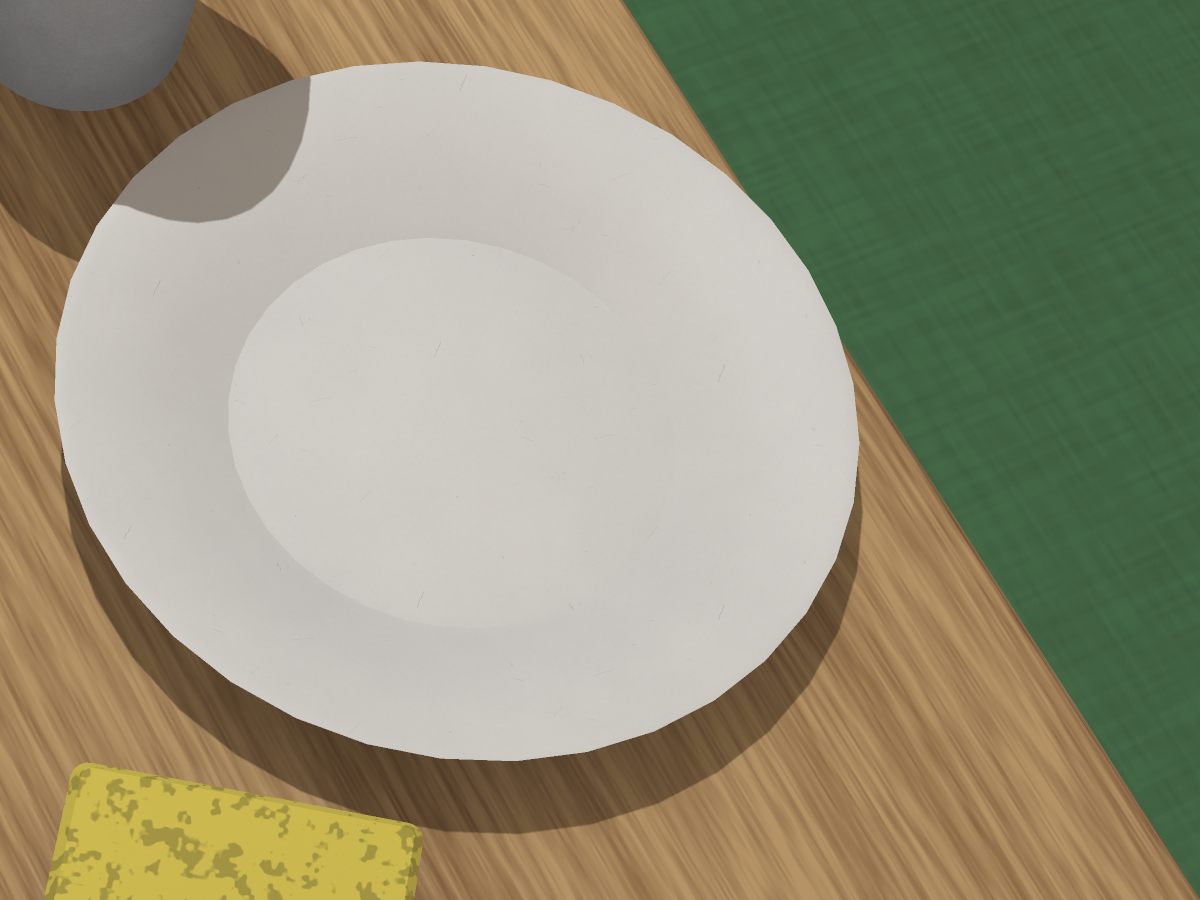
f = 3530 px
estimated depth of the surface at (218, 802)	69 cm
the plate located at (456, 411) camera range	77 cm
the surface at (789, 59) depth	182 cm
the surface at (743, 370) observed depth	78 cm
